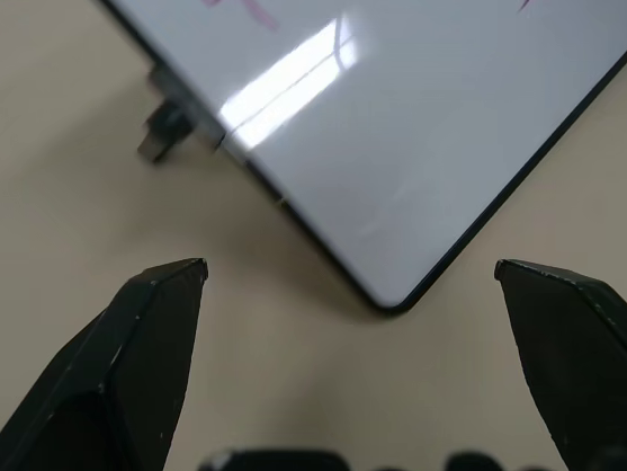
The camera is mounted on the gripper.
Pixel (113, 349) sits 6 cm from the camera.
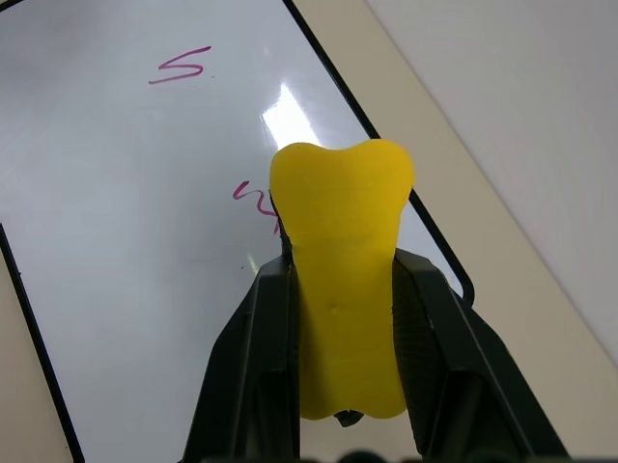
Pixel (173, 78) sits 23 cm from the camera.
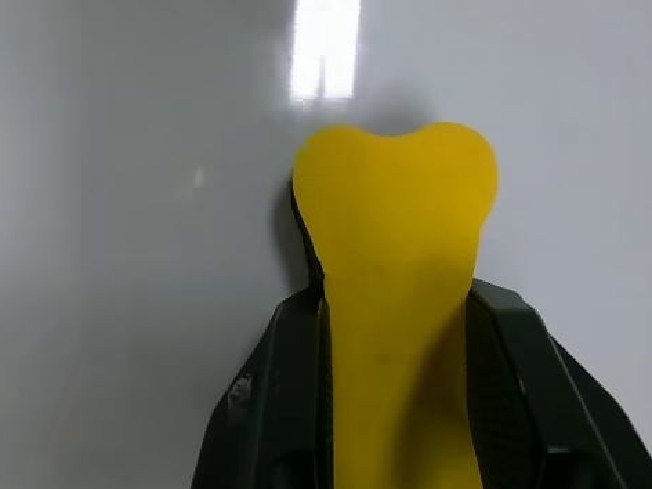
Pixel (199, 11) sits 10 cm from the camera.
